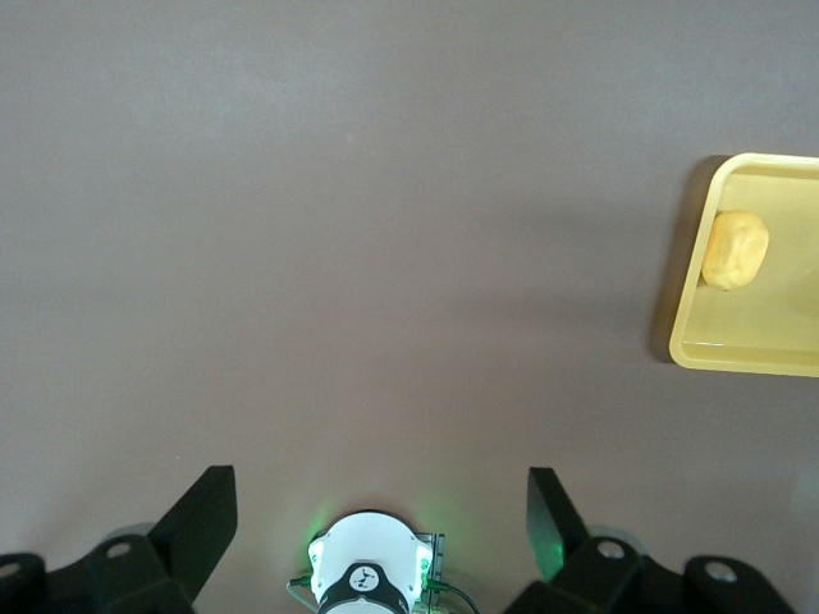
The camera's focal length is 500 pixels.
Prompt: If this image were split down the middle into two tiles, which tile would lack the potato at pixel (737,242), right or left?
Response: Left.

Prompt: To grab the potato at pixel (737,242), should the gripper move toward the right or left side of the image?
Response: Right.

